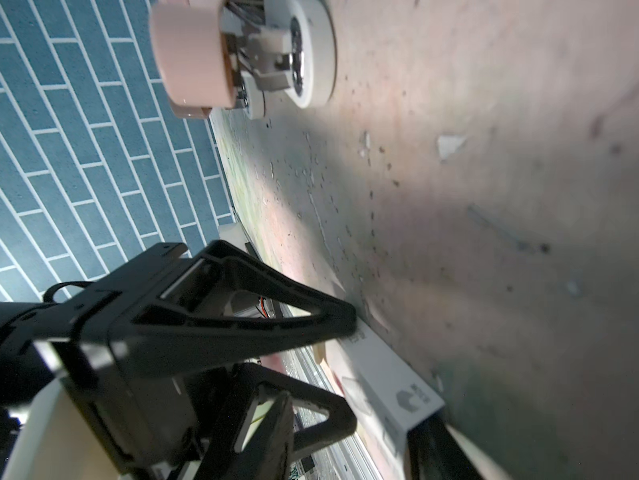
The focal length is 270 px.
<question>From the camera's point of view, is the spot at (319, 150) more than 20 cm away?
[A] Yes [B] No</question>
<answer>B</answer>
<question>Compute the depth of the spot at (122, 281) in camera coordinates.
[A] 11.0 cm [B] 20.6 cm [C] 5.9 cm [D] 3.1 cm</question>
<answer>A</answer>
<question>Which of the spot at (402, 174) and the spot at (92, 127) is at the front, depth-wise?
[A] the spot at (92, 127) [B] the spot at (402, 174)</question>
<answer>B</answer>
